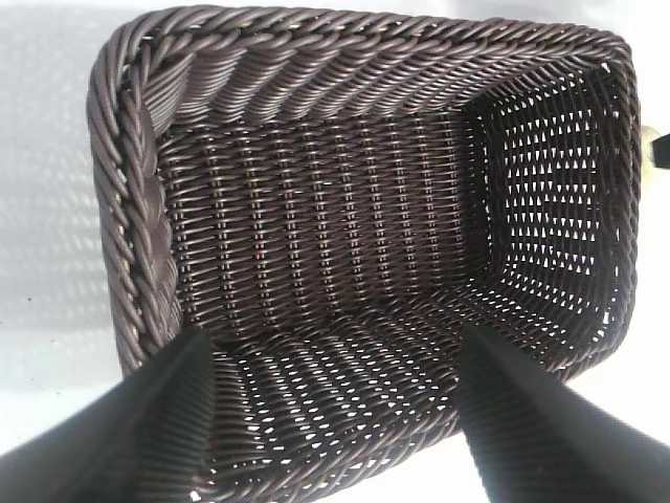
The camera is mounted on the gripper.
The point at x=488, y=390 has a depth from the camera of 107 millimetres.
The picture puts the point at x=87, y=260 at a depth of 259 millimetres.
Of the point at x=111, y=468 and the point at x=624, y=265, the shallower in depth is the point at x=111, y=468.
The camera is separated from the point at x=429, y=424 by 226 millimetres.
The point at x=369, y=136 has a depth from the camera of 308 millimetres.
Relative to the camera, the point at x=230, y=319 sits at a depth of 276 millimetres.
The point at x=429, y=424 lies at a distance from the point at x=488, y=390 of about 129 millimetres.
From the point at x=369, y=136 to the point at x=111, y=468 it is 260 millimetres.
